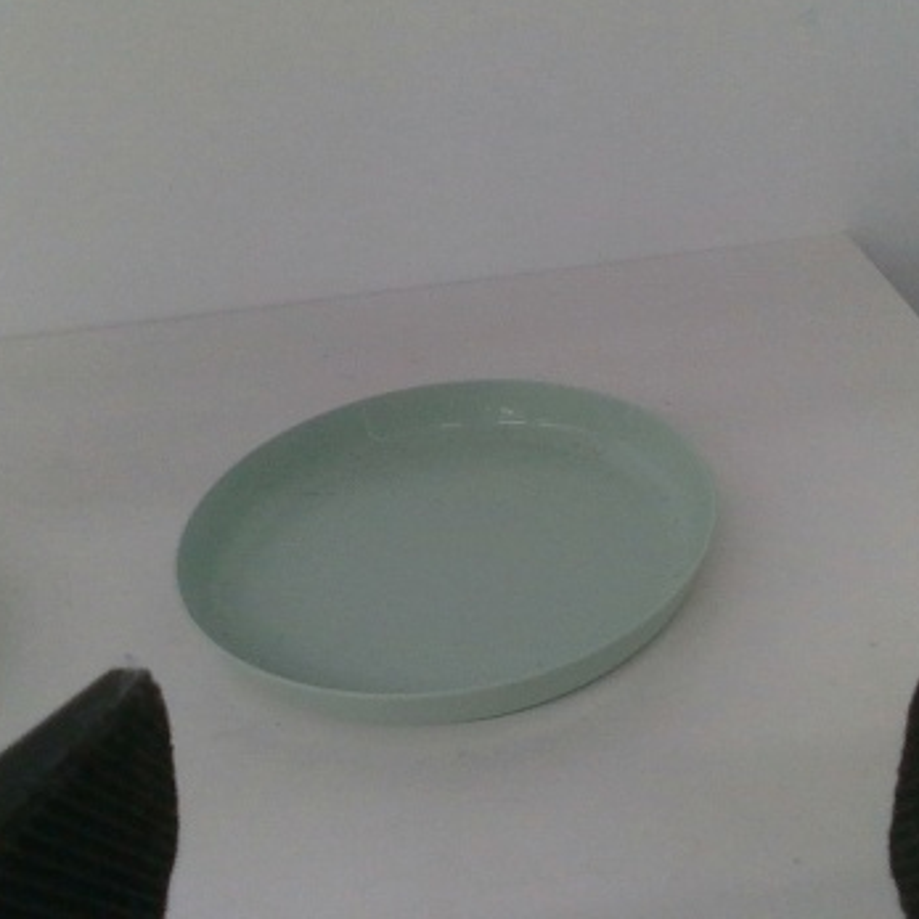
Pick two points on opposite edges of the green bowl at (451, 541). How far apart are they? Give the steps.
Actual size: about 17.9 cm
Opposite edges: (178, 552), (708, 552)
Size in the image = 708 - 178 = 530 px
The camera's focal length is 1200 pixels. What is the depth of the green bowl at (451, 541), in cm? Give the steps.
Depth = focal length * actual size / size in the image = 1200 * 17.9 / 530 = 40.5 cm
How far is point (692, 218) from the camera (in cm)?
63.0
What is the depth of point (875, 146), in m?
0.614
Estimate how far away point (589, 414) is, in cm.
47.7
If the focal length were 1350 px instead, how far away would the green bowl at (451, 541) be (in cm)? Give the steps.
Depth = focal length * actual size / size in the image = 1350 * 17.9 / 530 = 45.6 cm
